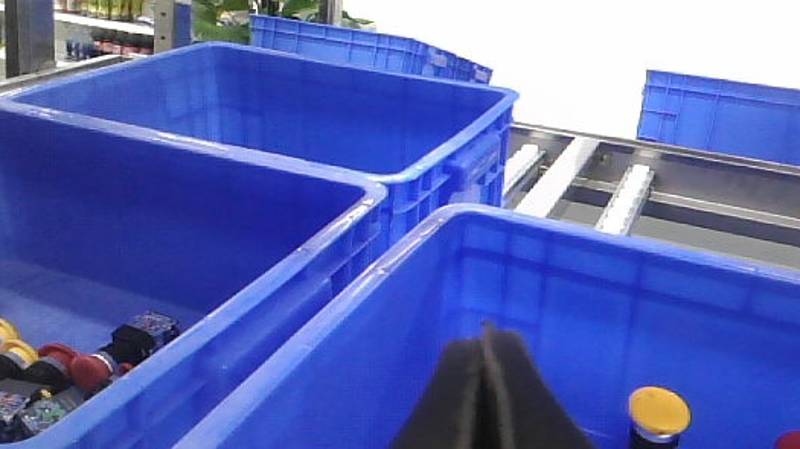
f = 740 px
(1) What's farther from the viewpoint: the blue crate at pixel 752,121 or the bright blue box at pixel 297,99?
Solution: blue crate
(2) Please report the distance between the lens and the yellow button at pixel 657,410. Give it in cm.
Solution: 44.7
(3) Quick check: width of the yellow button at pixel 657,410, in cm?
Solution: 3.5
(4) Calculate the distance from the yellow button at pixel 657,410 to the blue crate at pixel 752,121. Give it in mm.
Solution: 710
